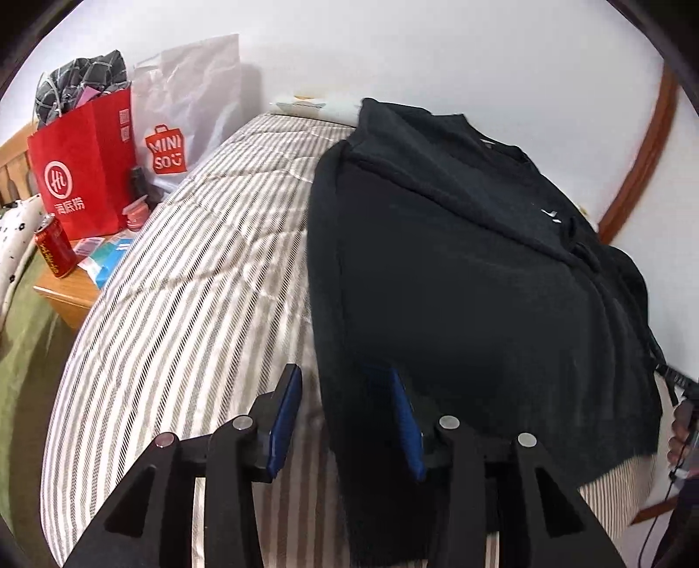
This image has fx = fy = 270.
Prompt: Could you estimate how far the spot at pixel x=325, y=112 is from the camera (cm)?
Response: Estimated at 39.7 centimetres.

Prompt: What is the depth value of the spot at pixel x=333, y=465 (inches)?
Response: 4.2 inches.

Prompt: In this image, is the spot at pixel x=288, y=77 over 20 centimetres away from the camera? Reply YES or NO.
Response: YES.

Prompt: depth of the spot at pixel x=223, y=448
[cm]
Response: It's about 6.3 centimetres away.

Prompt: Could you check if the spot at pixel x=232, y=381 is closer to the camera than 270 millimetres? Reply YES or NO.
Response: YES.

